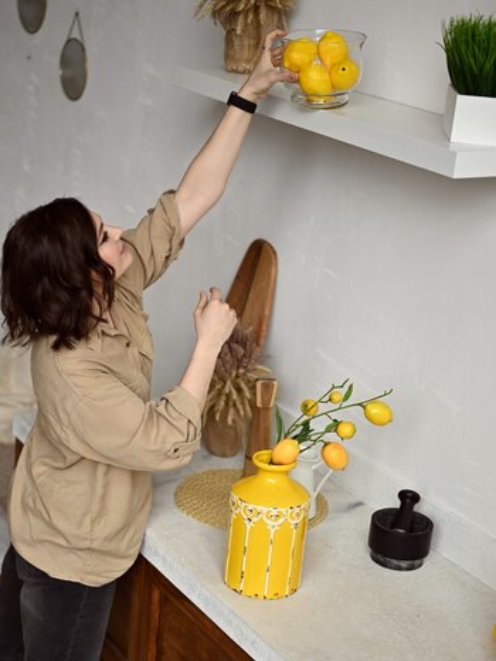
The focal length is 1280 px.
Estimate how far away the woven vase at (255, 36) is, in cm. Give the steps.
Edges: (278, 10), (227, 71)
Physical size ≈ 14.9 cm
Size in pixels = √((278 - 227)² + (71 - 10)²) = 80 px
Depth = focal length × physical size / size in pixels = 1280 × 14.9 / 80 = 238.4 cm
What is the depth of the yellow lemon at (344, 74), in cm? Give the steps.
Edges: (346, 58), (345, 91)
Physical size ≈ 5.4 cm
Size in pixels = √((346 - 345)² + (91 - 58)²) = 33 px
Depth = focal length × physical size / size in pixels = 1280 × 5.4 / 33 = 209.5 cm
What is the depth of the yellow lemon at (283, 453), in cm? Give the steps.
Edges: (271, 452), (299, 452)
Physical size ≈ 4.7 cm
Size in pixels = 299 - 271 = 28 px
Depth = focal length × physical size / size in pixels = 1280 × 4.7 / 28 = 214.9 cm
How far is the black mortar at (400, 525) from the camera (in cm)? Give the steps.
Edges: (402, 489), (402, 571)
Physical size ≈ 14.2 cm
Size in pixels = 571 - 489 = 82 px
Depth = focal length × physical size / size in pixels = 1280 × 14.2 / 82 = 221.7 cm
